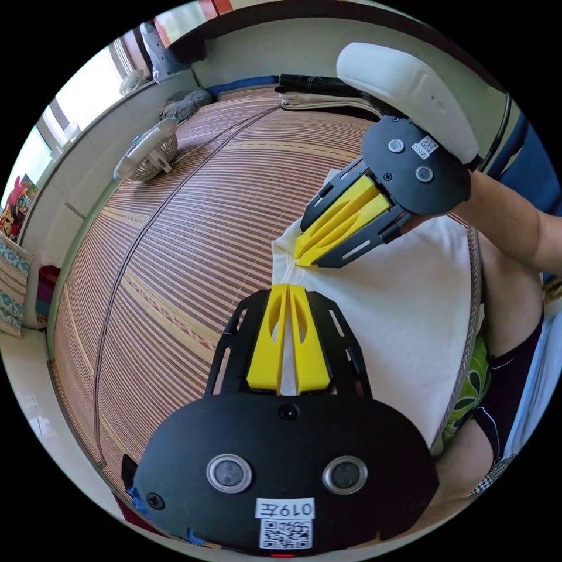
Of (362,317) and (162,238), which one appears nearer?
(362,317)

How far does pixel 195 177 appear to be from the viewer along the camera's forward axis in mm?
587

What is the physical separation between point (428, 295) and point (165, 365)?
729mm

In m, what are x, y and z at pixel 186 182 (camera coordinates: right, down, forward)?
(-0.451, -0.472, 0.587)

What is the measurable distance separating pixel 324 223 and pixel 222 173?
54.1 cm

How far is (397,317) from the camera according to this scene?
0.330 m

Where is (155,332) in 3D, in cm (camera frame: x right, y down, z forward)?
(-37.7, 13.7, 38.1)

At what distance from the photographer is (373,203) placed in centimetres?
22.5

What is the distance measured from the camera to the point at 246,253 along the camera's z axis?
0.417m

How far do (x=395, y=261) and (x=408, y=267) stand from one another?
0.141 ft

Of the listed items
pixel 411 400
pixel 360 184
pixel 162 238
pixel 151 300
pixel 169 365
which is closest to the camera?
pixel 360 184

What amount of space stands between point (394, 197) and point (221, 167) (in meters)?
0.693

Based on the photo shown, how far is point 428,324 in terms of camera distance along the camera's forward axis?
1.035 ft

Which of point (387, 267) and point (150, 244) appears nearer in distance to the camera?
point (387, 267)

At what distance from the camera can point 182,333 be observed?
0.369 metres

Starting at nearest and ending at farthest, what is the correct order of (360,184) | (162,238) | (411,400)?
(360,184) < (411,400) < (162,238)

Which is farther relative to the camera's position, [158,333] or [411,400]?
[158,333]

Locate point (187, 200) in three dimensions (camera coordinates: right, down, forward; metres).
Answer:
(-0.389, -0.337, 0.535)

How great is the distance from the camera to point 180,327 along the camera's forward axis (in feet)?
1.234

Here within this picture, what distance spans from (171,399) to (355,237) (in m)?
0.582

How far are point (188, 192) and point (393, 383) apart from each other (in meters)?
0.929

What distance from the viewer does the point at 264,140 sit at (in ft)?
1.982

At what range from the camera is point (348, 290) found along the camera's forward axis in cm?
35.7
